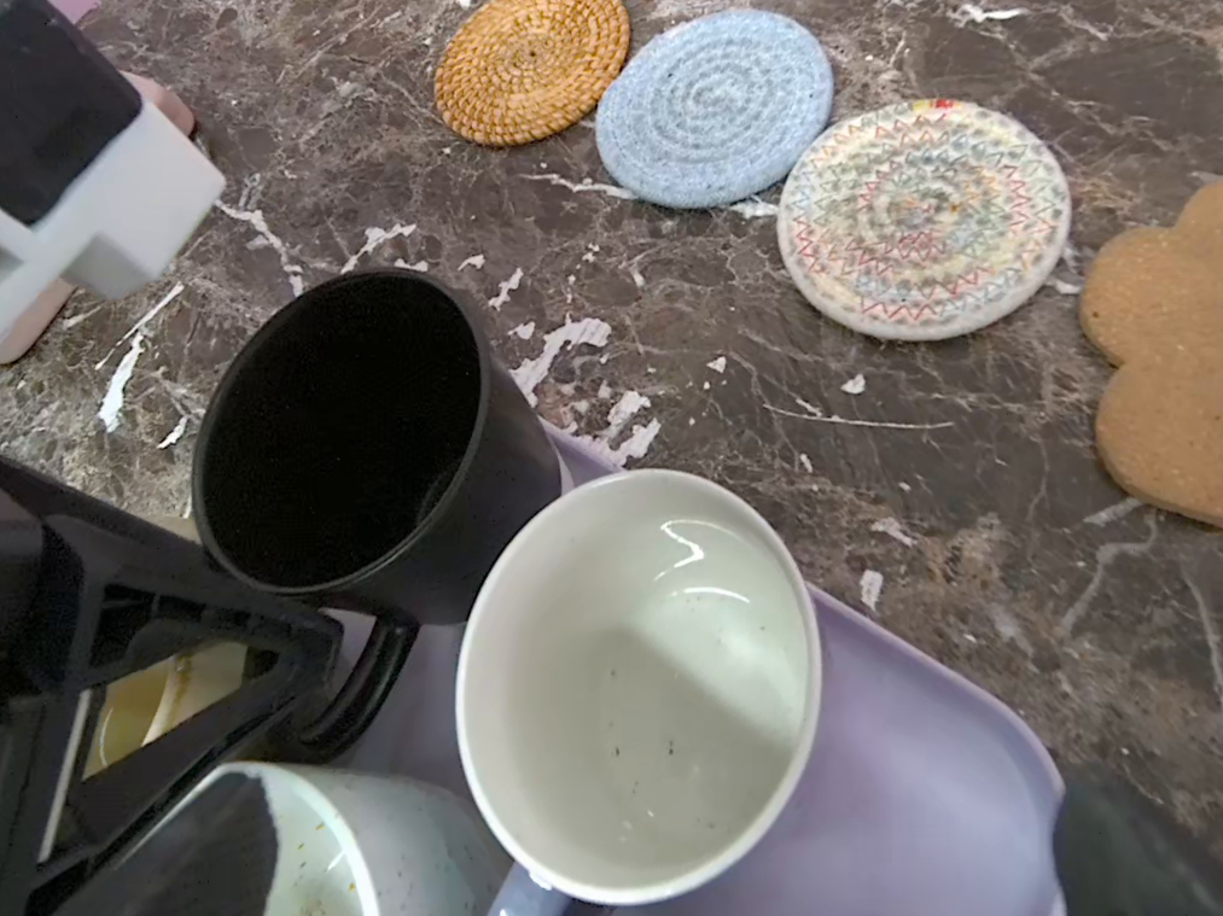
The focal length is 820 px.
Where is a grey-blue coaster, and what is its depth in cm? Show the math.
Pixel: (717, 105)
Opposite edges: (599, 149), (831, 72)
Size in the image = sqrt((831 - 599)**2 + (149 - 72)**2) = 244 px
Physical size ~ 10.8 cm
Depth = focal length * physical size / size in the image = 820 * 10.8 / 244 = 36.3 cm
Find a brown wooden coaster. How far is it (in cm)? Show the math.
Pixel: (533, 60)
Opposite edges: (441, 113), (623, 8)
Size in the image = sqrt((623 - 441)**2 + (113 - 8)**2) = 210 px
Physical size ~ 10.5 cm
Depth = focal length * physical size / size in the image = 820 * 10.5 / 210 = 41.0 cm
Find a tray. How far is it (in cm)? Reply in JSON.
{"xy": [886, 915], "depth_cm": 22.3}
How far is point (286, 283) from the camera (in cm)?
39.8
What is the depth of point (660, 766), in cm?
25.1
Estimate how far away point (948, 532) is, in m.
0.27
